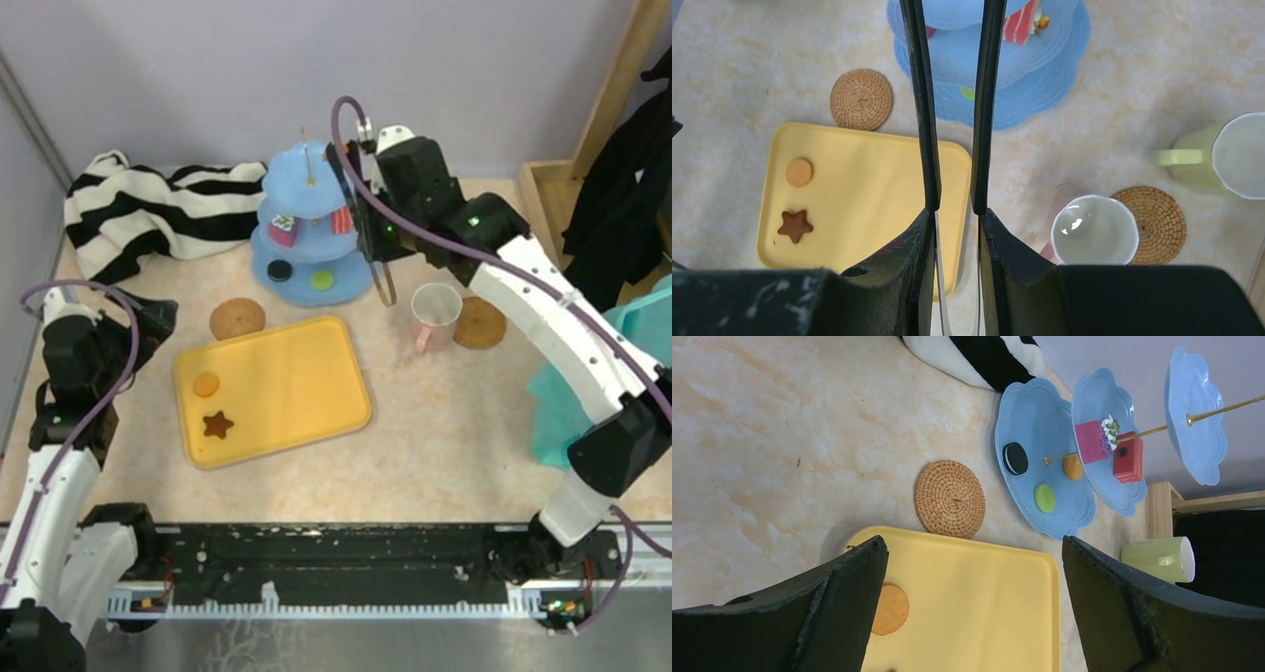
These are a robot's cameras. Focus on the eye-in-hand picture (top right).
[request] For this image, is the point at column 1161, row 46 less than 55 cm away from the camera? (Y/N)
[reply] Y.
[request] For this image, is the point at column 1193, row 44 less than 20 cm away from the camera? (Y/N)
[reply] N.
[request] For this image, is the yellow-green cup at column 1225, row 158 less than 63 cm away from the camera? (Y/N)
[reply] Y.
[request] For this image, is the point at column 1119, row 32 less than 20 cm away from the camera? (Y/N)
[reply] N.
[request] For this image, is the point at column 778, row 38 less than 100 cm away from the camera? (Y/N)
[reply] Y.
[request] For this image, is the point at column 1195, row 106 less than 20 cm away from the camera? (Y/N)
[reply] N.
